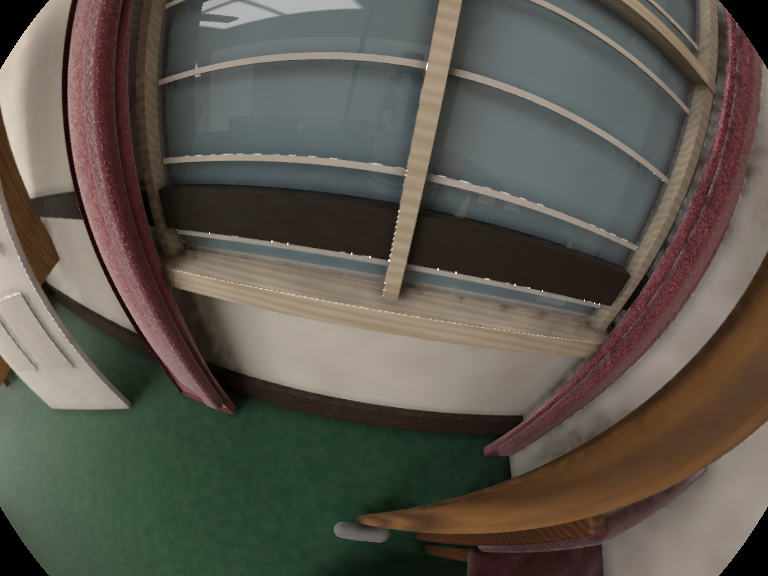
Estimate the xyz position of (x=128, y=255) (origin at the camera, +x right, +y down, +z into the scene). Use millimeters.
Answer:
(-549, -70, 382)

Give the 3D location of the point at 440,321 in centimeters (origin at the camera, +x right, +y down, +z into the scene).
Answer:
(11.2, 6.6, 51.7)

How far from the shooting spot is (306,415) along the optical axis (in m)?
1.03

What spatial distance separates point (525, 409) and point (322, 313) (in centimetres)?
96.1

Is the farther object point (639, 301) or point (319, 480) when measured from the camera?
point (319, 480)

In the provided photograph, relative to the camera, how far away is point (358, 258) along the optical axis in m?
0.51

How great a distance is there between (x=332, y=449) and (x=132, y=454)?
960mm

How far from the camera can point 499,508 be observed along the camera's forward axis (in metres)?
0.10

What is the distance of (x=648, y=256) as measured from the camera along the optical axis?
0.40 m

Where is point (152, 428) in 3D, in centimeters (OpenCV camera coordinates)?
(-105.3, 63.9, 76.2)

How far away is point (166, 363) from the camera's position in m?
0.78

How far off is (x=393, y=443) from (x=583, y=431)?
0.75 meters

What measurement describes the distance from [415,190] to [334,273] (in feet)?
0.92

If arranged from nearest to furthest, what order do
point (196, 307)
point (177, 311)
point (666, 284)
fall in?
point (666, 284)
point (177, 311)
point (196, 307)

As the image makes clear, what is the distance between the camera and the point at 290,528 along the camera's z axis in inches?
25.34

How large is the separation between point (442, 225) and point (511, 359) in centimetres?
52.5

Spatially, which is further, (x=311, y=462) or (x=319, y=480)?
(x=311, y=462)

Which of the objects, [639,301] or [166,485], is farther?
[166,485]

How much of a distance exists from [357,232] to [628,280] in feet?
2.12

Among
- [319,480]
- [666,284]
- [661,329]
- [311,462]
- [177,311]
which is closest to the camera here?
[666,284]

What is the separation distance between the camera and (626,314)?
449 mm

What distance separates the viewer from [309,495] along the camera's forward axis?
0.77m

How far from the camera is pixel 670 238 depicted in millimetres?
397
